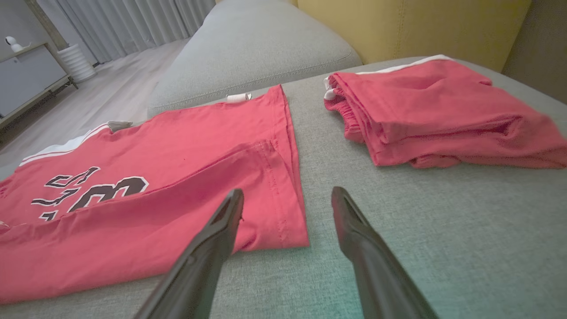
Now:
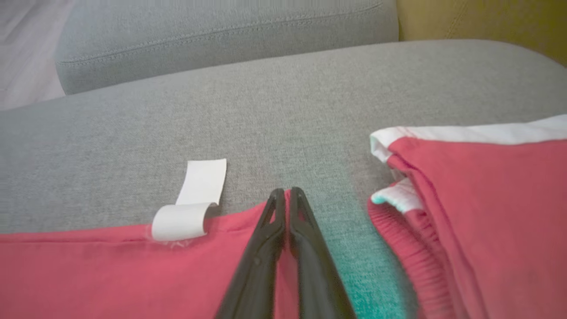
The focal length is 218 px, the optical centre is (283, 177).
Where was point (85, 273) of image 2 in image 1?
[199, 143]
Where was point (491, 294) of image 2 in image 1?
[353, 87]
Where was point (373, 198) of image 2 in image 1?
[325, 98]
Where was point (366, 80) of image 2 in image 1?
hidden
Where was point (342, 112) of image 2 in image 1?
[317, 88]
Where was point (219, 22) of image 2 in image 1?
[250, 77]
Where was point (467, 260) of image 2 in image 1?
[347, 85]
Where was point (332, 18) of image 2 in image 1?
[318, 67]
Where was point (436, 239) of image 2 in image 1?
[343, 92]
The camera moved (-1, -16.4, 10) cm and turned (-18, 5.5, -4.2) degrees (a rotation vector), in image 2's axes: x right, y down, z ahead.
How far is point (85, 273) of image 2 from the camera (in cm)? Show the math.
Same point in image 1: (199, 143)
Lens distortion: too large to triangulate
Depth by eye: about 10.5 cm
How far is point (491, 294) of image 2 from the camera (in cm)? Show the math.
Same point in image 1: (353, 87)
Lens distortion: too large to triangulate
Depth by eye: about 6.1 cm
